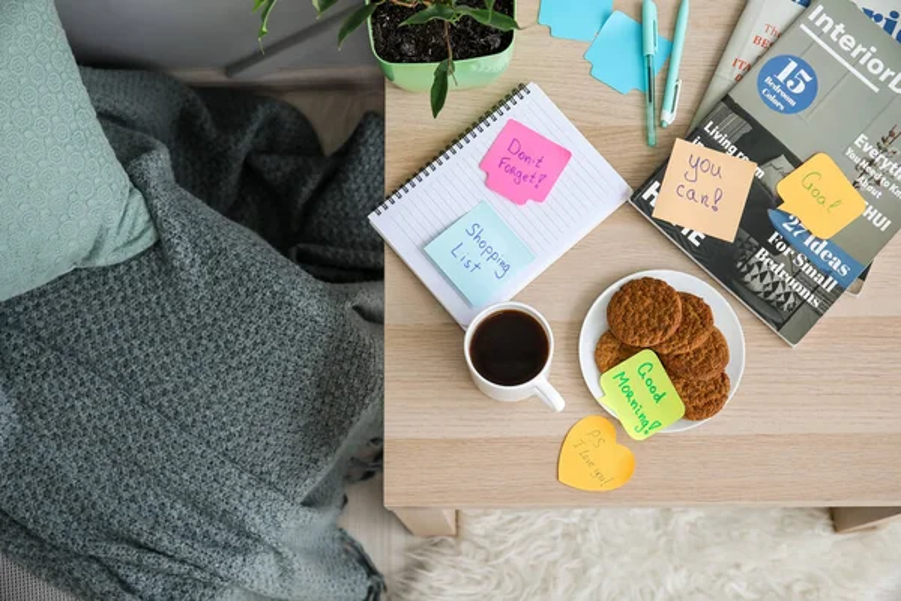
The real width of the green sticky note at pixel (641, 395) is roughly 2.8 inches.
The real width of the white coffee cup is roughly 3.1 inches.
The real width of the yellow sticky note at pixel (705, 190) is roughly 3.0 inches.
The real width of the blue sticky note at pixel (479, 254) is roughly 3.0 inches.
